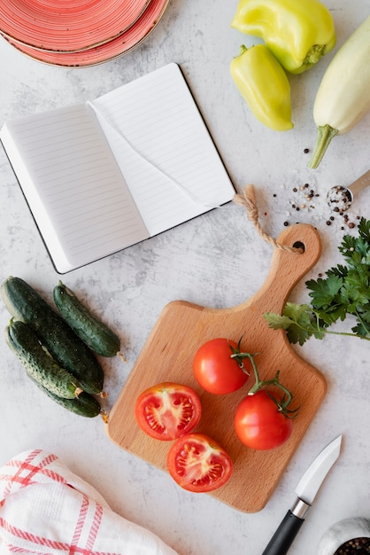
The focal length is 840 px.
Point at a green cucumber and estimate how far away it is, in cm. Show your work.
Position in the image: (40, 361)
Edge pixels: (7, 325), (73, 398)
Size in pixels = √((73 − 7)² + (398 − 325)²) = 98 px
Real size ≈ 9.2 cm
Depth = focal length × real size / size in pixels = 840 × 9.2 / 98 = 78.9 cm
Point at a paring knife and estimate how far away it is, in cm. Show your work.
Position in the image: (304, 499)
Edge pixels: (273, 554), (339, 435)
Size in pixels = √((339 − 273)² + (554 − 435)²) = 136 px
Real size ≈ 13.2 cm
Depth = focal length × real size / size in pixels = 840 × 13.2 / 136 = 81.5 cm
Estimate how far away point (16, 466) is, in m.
0.82
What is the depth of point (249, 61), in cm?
77.0
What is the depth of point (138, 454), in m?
0.82
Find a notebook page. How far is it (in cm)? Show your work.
Position in the image: (163, 149)
Edge pixels: (134, 82), (193, 216)
Size in pixels = √((193 − 134)² + (216 − 82)²) = 146 px
Real size ≈ 14.3 cm
Depth = focal length × real size / size in pixels = 840 × 14.3 / 146 = 82.3 cm
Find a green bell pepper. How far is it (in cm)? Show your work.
Position in the image: (264, 86)
Edge pixels: (243, 45), (285, 130)
Size in pixels = √((285 − 243)² + (130 − 45)²) = 95 px
Real size ≈ 8.8 cm
Depth = focal length × real size / size in pixels = 840 × 8.8 / 95 = 77.8 cm
